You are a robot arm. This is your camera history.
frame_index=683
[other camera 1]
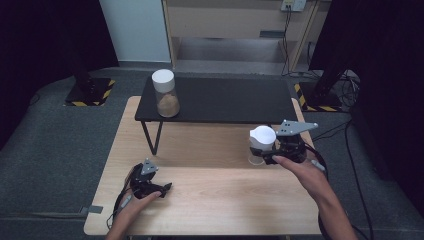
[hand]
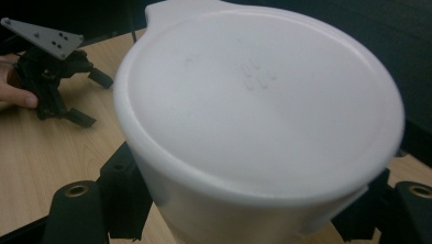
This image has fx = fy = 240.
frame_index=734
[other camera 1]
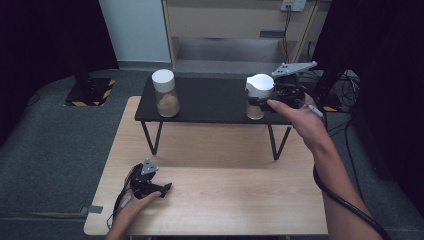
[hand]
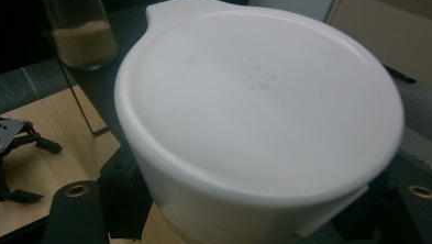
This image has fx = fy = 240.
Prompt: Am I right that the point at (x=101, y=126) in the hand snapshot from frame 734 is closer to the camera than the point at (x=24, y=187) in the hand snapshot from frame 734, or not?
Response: Nope.

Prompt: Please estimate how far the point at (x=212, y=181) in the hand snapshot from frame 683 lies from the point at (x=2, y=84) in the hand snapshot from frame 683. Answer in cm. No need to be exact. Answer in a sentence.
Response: A straight line from the point at (x=212, y=181) in the hand snapshot from frame 683 to the point at (x=2, y=84) in the hand snapshot from frame 683 would be 41 cm long.

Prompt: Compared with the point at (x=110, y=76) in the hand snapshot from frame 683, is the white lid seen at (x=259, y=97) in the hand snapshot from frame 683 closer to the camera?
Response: Yep.

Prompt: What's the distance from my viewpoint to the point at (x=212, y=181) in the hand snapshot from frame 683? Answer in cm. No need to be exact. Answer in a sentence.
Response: The point at (x=212, y=181) in the hand snapshot from frame 683 lies at roughly 5 cm from the camera.

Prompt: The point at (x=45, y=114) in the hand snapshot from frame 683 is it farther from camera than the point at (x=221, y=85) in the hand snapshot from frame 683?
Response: Yep.

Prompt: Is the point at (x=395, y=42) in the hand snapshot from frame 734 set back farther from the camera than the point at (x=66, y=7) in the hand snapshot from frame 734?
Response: Yep.

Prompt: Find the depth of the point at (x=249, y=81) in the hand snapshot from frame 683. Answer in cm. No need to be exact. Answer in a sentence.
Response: The picture puts the point at (x=249, y=81) in the hand snapshot from frame 683 at a depth of 7 cm.

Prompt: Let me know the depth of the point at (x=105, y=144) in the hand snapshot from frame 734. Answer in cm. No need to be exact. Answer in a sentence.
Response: The depth of the point at (x=105, y=144) in the hand snapshot from frame 734 is 44 cm.

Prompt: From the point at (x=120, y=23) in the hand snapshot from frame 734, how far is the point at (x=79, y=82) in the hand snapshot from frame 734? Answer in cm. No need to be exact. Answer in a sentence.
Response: The actual distance between the point at (x=120, y=23) in the hand snapshot from frame 734 and the point at (x=79, y=82) in the hand snapshot from frame 734 is close to 14 cm.

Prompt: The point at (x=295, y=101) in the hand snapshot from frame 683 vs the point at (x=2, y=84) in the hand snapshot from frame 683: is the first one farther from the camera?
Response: Nope.

